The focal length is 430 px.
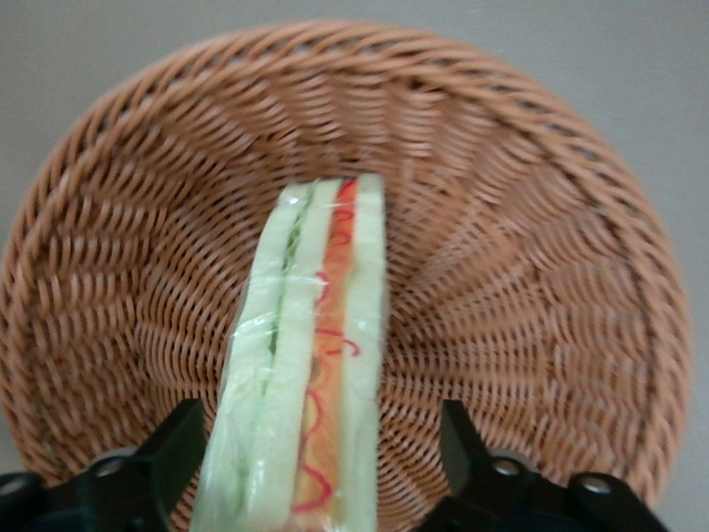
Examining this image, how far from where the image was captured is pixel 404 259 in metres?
0.210

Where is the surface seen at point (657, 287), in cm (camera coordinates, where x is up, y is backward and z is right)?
(-0.6, -16.2, 11.4)

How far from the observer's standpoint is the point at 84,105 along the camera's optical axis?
0.717ft

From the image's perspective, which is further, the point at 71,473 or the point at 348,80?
the point at 71,473

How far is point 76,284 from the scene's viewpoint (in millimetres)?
199

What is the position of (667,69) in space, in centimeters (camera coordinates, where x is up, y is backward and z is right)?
(9.1, -19.2, 13.9)

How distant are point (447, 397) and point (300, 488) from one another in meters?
0.124

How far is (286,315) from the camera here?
146 mm

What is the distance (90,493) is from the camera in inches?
3.83

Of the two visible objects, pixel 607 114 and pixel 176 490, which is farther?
pixel 607 114

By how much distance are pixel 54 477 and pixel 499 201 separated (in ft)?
0.808

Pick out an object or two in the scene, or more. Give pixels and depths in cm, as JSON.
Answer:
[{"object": "sandwich", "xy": [311, 367], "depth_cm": 13.4}]

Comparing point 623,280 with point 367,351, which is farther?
point 623,280

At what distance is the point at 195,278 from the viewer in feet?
0.722

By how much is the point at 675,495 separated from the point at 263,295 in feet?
0.811

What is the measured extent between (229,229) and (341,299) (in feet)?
0.309

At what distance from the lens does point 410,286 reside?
0.212 metres

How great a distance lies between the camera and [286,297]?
150 millimetres
